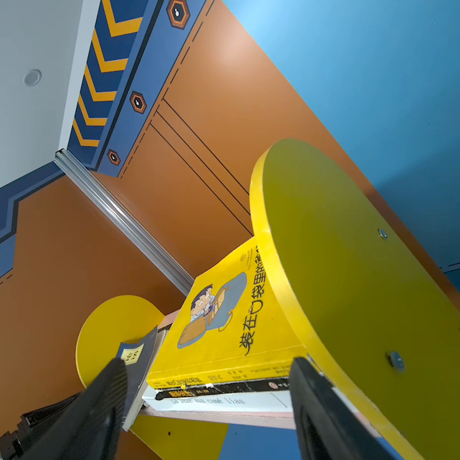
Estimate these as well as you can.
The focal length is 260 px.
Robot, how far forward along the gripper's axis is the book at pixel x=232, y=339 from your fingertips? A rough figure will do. Roughly 8 cm.
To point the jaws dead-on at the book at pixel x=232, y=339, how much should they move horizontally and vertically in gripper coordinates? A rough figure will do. Right by 2 cm, then down by 8 cm.
